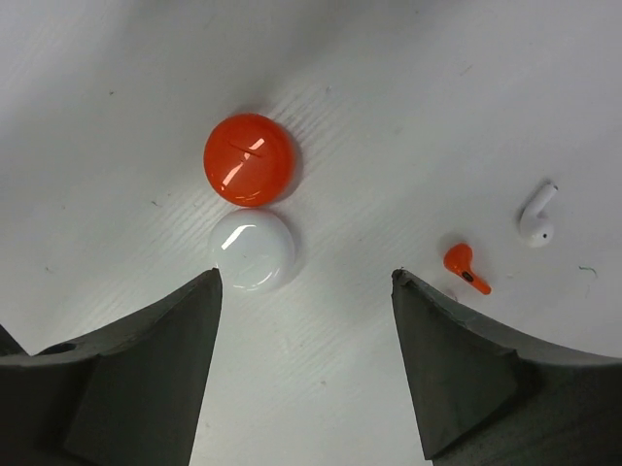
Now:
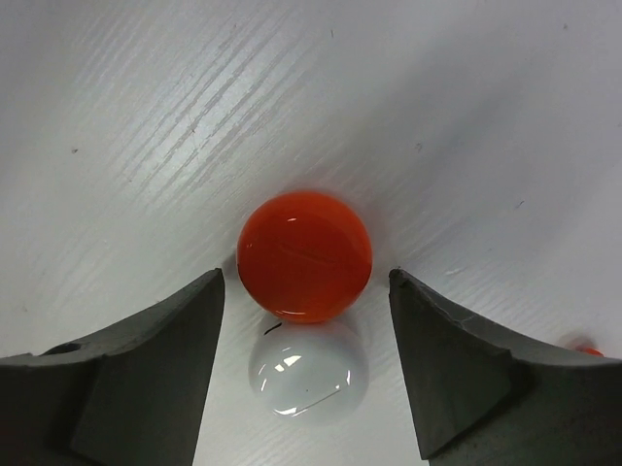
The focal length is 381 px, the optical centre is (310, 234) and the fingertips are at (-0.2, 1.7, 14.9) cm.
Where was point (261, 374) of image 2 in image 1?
[215, 240]
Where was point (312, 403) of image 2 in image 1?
[248, 268]
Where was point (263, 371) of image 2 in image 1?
[216, 238]
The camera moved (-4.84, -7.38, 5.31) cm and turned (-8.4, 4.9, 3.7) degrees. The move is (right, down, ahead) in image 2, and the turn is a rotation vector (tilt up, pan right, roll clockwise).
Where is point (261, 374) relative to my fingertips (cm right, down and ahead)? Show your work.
In image 1: (215, 240)
Lens distortion: small
Without the rotation = (215, 240) rotated by (8.4, -4.9, -3.7) degrees = (177, 191)
Disparity in y = 191 − 374 = -183 px
Pixels from centre = 191 − 234 = -43 px
Depth = (focal length × move down − pixels from centre × move ahead) ÷ disparity = (381 × (-7.38) − (-43) × 5.31) ÷ (-183) = (-2811.78 − (-228.33)) ÷ (-183) = -2583.45 ÷ (-183) = 14.1 cm
Right of the camera = (x − centre x) × depth ÷ focal length = (261 − 310) × 14.1 ÷ 381 = -1.8 cm
Down from the camera = (y − centre y) × depth ÷ focal length = (374 − 234) × 14.1 ÷ 381 = 5.2 cm
From the fingertips = (right, down, depth) − fingertips = (-1.8, 5.2, 14.1) − (-0.2, 1.7, 14.9) = (-1.6, 3.5, -0.8) cm
Is that point where the fingertips would close? maybe
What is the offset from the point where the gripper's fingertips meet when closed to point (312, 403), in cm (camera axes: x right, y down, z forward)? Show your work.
In image 1: (248, 268)
Lens distortion: small
Without the rotation = (248, 268) rotated by (8.4, -4.9, -3.7) degrees = (215, 217)
Disparity in y = 217 − 403 = -186 px
Pixels from centre = 217 − 234 = -17 px
Depth = (focal length × move down − pixels from centre × move ahead) ÷ disparity = (381 × (-7.38) − (-17) × 5.31) ÷ (-186) = (-2811.78 − (-90.27)) ÷ (-186) = -2721.51 ÷ (-186) = 14.6 cm
Right of the camera = (x − centre x) × depth ÷ focal length = (312 − 310) × 14.6 ÷ 381 = 0.1 cm
Down from the camera = (y − centre y) × depth ÷ focal length = (403 − 234) × 14.6 ÷ 381 = 6.5 cm
From the fingertips = (right, down, depth) − fingertips = (0.1, 6.5, 14.6) − (-0.2, 1.7, 14.9) = (0.3, 4.8, -0.3) cm
Is that point where the fingertips would close? no
